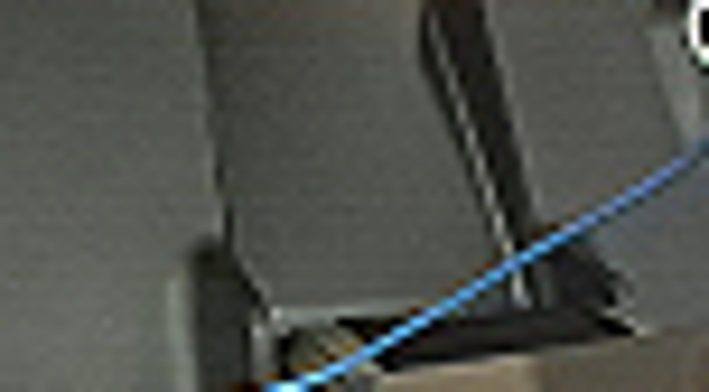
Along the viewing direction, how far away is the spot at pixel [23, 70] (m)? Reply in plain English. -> Looks like 0.416 m.
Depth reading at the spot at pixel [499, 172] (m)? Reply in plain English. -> I'd say 0.543 m.
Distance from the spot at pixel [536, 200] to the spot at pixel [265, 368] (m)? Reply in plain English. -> That's roughly 0.212 m.
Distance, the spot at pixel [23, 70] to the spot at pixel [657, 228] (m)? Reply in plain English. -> ~0.393 m
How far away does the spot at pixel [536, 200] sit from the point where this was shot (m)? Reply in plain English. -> 0.527 m or so.
